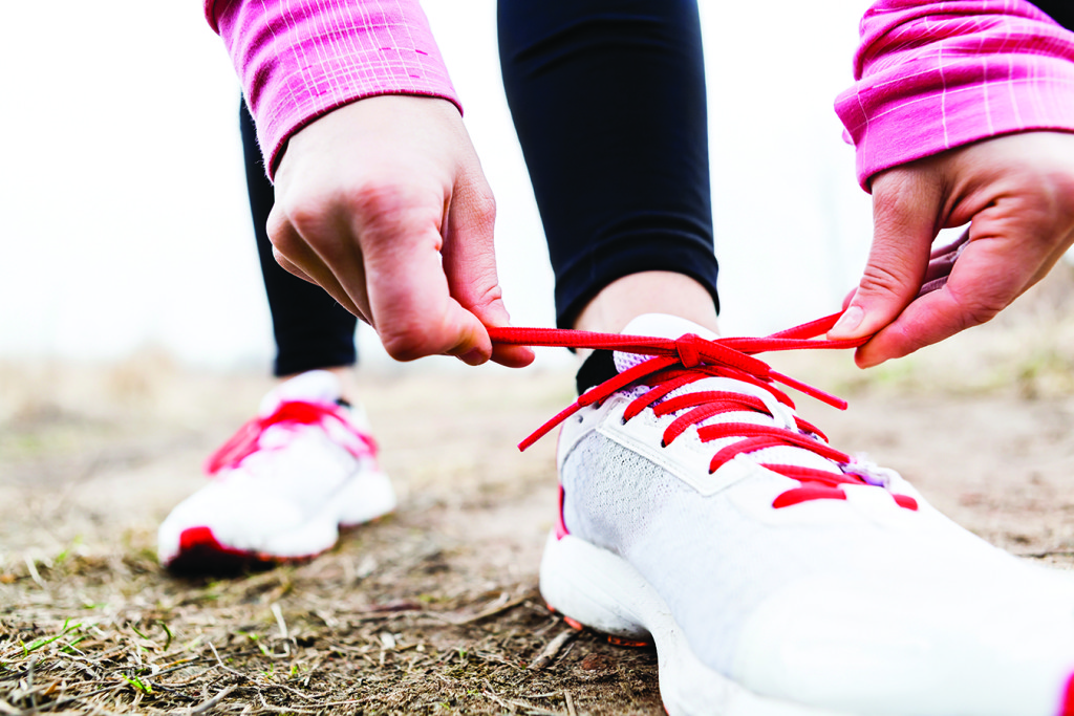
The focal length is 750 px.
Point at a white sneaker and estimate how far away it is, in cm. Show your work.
Location: (280, 484)
Opposite edges: (167, 566), (364, 421)
Size in pixels = √((364 - 167)² + (566 - 421)²) = 245 px
Actual size ≈ 19.0 cm
Depth = focal length · actual size / size in pixels = 750 · 19.0 / 245 = 58.2 cm
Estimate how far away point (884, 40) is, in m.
0.369
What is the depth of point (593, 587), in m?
0.376
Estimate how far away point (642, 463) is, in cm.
35.2
